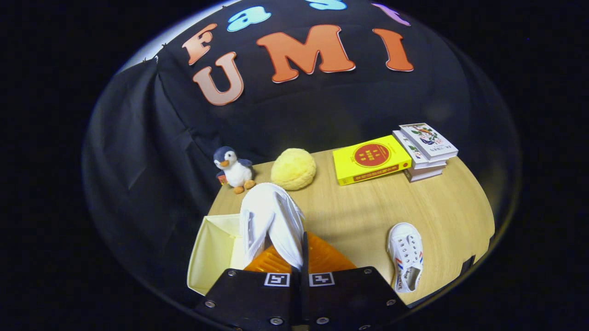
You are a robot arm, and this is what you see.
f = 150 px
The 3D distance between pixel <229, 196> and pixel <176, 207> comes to 0.484 m.
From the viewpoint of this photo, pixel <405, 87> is 0.438 m away.
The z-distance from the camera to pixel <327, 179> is 0.540 m.
